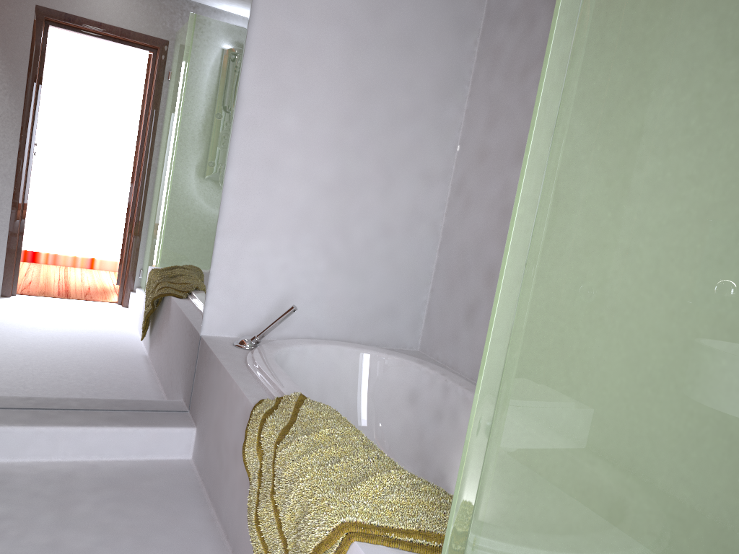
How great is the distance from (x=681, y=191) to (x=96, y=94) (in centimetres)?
210

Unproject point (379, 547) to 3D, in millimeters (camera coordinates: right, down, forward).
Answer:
(20, 524, 1242)

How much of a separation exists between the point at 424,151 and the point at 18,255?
5.58ft

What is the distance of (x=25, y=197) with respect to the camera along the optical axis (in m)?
2.24

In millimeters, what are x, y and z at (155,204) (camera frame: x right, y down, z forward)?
(-812, -275, 2429)

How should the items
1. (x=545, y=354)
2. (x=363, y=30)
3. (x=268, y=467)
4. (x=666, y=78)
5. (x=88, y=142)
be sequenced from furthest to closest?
(x=363, y=30)
(x=88, y=142)
(x=268, y=467)
(x=545, y=354)
(x=666, y=78)

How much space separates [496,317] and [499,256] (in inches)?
65.8

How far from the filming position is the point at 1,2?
83.0 inches

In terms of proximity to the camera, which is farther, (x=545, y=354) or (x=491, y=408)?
(x=491, y=408)

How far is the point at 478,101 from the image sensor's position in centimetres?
288

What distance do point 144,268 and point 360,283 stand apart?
0.93 m

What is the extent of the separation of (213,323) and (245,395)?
72 cm

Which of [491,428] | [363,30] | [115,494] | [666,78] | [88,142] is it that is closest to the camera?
[666,78]

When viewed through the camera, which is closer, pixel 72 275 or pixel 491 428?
pixel 491 428

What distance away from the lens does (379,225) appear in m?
2.88

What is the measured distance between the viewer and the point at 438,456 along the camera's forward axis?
8.09 feet

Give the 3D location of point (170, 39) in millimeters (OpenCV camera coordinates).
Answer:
(-729, -872, 2348)

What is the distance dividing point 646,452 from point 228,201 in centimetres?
208

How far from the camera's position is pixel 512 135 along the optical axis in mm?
2634

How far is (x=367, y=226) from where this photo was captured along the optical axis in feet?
9.36

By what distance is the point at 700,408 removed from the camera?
70 cm

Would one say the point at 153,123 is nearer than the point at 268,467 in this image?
No

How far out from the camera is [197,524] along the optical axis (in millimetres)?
2045
